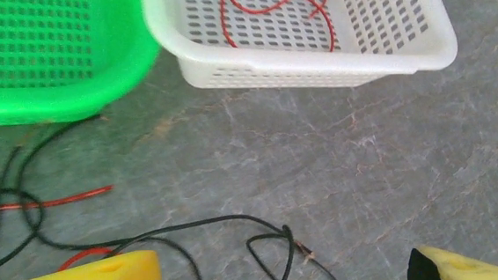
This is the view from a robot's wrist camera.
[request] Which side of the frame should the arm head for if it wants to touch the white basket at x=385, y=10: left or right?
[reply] right
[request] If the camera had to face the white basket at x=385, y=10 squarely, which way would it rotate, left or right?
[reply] right
